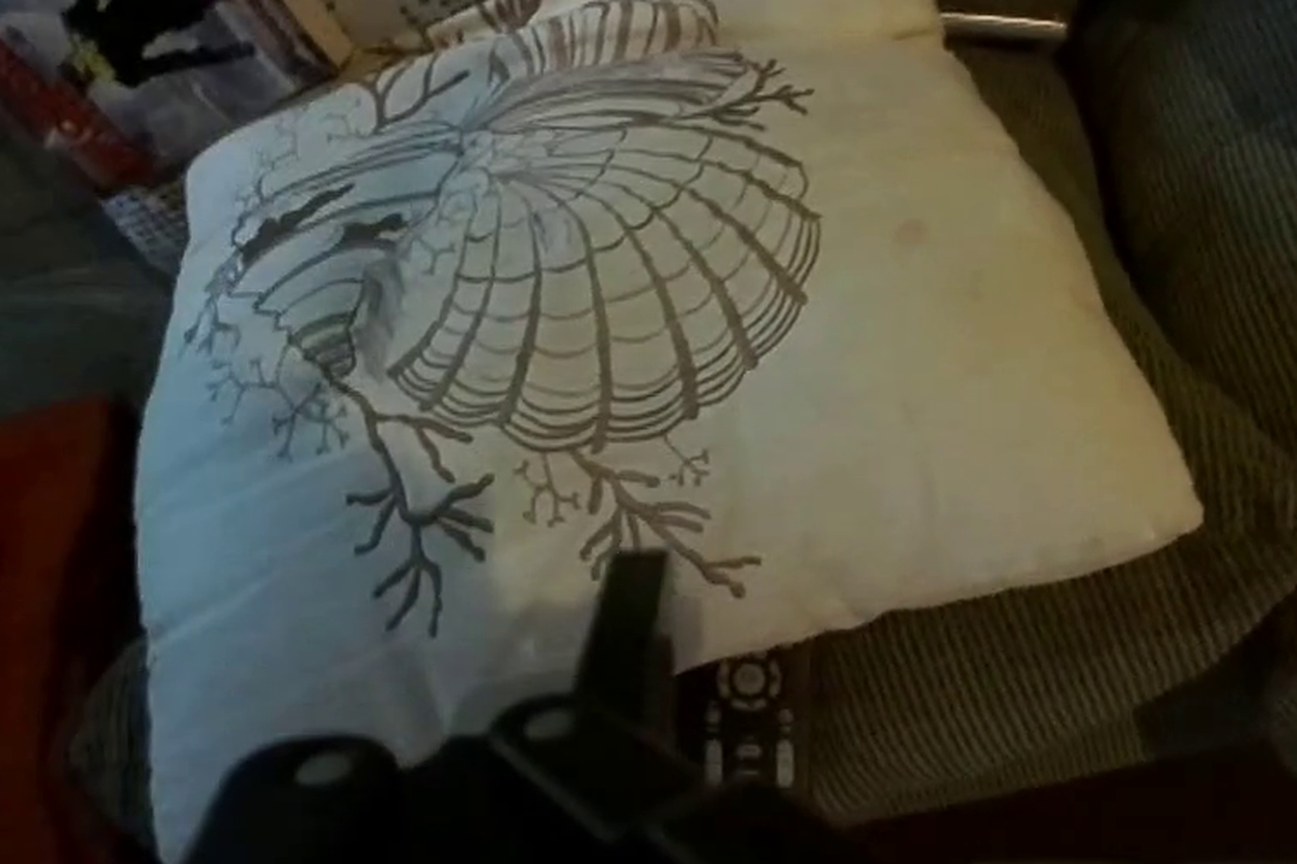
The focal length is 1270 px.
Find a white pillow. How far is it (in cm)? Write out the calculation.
Position in the image: (637, 281)
Endpoints: (141, 471), (1042, 187)
Apparent size = sqrt((1042 - 141)^2 + (471 - 187)^2) = 945 px
Actual size ≈ 37.6 cm
Distance = focal length * actual size / apparent size = 1270 * 37.6 / 945 = 50.5 cm
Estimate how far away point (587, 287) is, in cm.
47.0
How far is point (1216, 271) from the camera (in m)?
0.627
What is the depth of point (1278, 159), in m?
0.634
